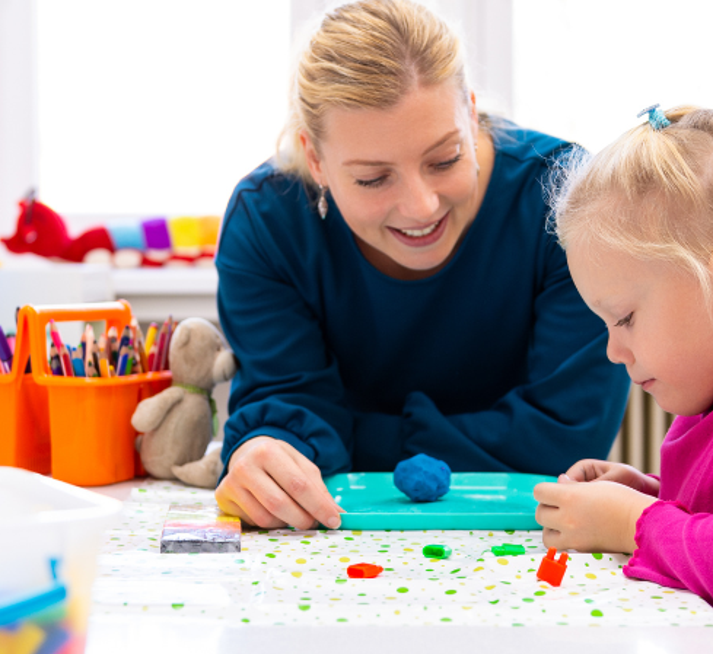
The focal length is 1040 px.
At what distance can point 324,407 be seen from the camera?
46.7 inches

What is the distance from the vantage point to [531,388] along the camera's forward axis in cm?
117

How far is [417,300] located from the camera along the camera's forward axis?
4.10 ft

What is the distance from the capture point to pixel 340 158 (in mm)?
1103

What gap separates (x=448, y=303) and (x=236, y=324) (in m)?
0.25

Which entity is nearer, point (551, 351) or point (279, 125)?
point (551, 351)

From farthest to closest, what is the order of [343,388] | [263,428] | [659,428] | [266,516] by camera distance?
[659,428] > [343,388] > [263,428] > [266,516]

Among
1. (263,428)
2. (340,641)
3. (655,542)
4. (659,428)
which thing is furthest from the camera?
(659,428)

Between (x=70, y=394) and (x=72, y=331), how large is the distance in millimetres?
404

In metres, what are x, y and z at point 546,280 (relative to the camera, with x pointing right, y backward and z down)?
(0.23, -1.24, -0.06)

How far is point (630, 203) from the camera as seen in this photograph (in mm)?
824

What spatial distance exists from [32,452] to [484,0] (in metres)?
1.54

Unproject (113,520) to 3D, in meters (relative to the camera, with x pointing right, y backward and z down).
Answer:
(-0.12, -0.51, 0.09)

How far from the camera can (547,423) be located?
114cm

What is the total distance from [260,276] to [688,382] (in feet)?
1.87

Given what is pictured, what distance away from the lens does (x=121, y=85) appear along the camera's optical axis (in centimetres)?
237

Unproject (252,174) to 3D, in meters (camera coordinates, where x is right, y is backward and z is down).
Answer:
(-0.13, -1.30, -0.19)

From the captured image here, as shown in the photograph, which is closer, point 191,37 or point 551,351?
point 551,351

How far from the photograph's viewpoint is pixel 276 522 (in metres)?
0.89

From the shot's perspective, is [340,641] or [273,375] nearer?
[340,641]

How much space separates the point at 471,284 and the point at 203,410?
0.35 m

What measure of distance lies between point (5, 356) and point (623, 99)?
1.65 metres

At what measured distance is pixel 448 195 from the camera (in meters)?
1.13
